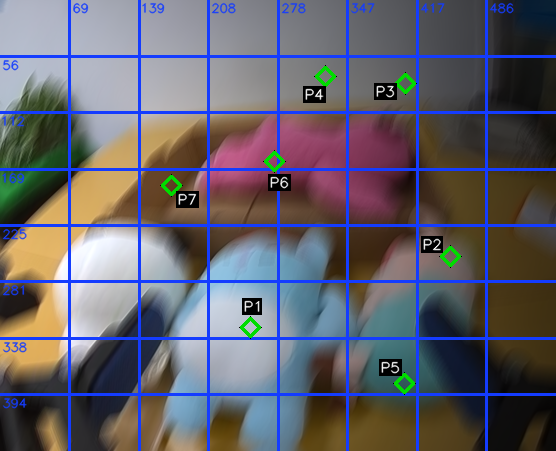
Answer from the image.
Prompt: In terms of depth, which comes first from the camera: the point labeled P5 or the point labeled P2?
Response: point labeled P5

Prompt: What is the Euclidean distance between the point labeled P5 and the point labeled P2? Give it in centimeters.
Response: 12.7

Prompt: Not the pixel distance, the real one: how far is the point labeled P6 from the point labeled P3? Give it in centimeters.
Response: 68.8

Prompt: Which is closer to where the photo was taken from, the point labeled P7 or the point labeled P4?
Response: point labeled P7

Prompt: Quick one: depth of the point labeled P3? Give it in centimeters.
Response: 86.1

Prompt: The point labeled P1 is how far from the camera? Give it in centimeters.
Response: 21.7

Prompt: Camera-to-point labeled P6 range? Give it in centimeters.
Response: 46.8

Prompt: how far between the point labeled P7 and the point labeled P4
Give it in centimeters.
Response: 64.6

